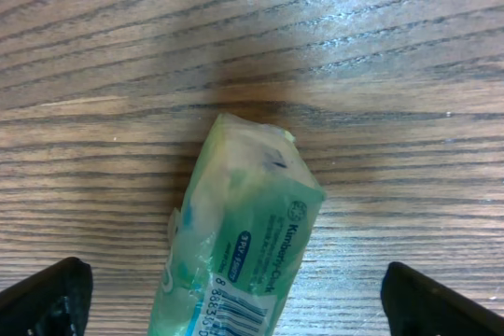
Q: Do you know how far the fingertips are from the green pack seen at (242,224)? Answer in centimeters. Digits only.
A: 4.2
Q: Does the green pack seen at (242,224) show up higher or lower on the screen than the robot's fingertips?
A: higher
